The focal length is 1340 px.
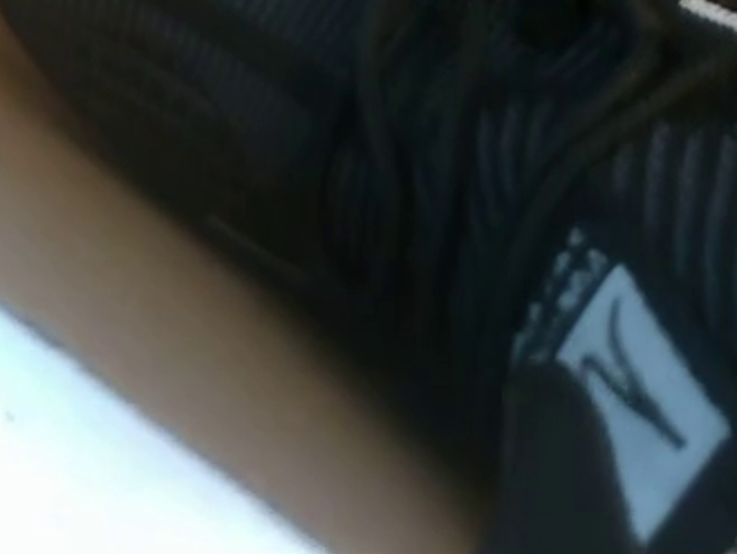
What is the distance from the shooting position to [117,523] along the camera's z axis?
0.311 meters

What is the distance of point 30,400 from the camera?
0.317 meters

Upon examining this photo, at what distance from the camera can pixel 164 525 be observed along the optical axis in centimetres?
30.8

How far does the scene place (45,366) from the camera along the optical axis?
316 mm

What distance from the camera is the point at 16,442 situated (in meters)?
0.318

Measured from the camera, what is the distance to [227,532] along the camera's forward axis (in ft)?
0.997

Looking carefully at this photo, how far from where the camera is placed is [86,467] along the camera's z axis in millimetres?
313
